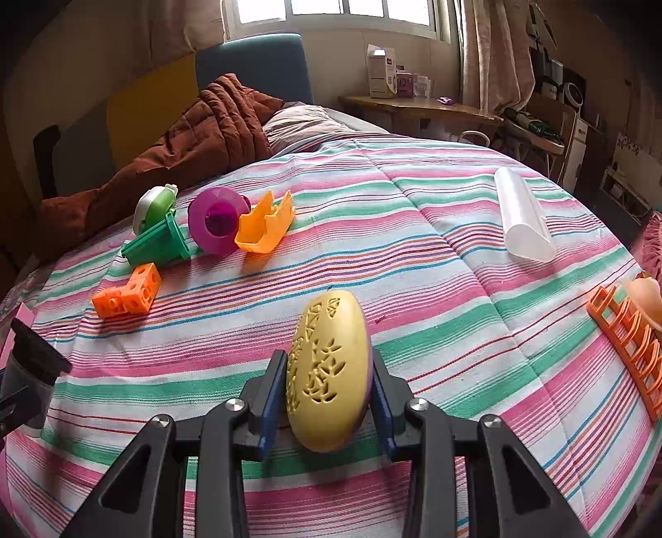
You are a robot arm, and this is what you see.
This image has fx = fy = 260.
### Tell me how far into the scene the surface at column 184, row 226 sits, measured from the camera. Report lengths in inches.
9.6 in

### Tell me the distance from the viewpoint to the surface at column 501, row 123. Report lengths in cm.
65.9 cm

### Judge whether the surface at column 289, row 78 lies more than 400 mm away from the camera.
yes

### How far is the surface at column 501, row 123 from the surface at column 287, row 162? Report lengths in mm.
951 mm

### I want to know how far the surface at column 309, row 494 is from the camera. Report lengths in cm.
8.1 cm

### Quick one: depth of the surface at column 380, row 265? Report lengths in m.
0.173 m

